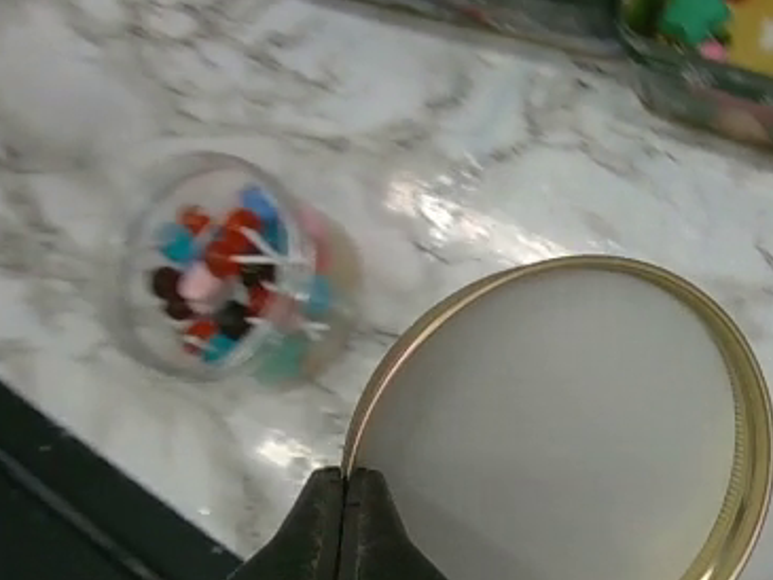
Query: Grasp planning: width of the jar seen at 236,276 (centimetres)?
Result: Maybe 9.8 centimetres.
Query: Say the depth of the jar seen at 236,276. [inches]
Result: I'd estimate 12.5 inches.
